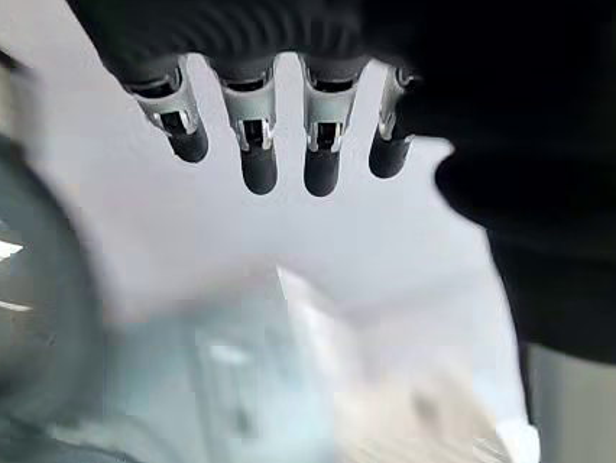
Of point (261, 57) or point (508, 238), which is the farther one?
point (261, 57)

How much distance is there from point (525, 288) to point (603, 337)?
0.013m

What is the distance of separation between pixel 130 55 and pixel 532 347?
3.85 inches

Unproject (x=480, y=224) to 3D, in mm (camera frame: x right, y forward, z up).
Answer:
(28, 73, 1)

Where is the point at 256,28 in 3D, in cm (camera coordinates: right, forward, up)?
(-0.9, 8.3, 3.6)

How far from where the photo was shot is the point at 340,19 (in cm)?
7.0

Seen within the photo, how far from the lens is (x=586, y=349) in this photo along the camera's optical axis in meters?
0.072

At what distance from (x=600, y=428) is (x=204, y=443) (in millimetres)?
517

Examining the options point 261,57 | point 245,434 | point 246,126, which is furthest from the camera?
point 245,434

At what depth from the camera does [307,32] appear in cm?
7.8

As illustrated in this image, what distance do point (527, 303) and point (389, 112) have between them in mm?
58

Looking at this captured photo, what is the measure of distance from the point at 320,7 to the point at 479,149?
0.105ft

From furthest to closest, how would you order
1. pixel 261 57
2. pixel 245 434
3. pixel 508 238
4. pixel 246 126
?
pixel 245 434 > pixel 246 126 > pixel 261 57 > pixel 508 238

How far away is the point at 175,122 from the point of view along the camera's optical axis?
0.162m

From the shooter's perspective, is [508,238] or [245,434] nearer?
[508,238]

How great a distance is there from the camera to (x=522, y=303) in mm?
75

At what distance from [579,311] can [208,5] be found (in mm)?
80

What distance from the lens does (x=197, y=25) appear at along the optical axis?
0.088 m

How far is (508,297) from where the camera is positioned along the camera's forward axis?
0.254 ft

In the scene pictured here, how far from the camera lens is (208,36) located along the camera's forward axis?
89 millimetres

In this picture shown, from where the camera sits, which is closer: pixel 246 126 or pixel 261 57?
pixel 261 57

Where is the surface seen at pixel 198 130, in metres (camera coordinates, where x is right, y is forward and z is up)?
(-0.044, 0.183, 0.040)

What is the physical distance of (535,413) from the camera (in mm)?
96
